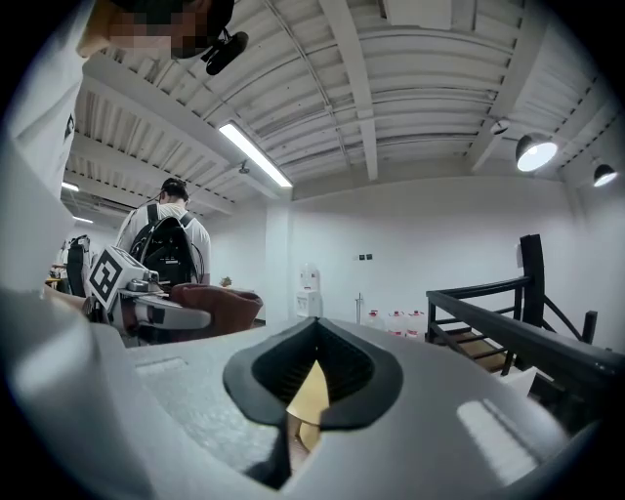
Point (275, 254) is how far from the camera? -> ~252 cm.
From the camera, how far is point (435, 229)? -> ~179 cm.
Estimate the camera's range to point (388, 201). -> ~209 cm.
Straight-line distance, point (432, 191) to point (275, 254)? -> ~275 cm.
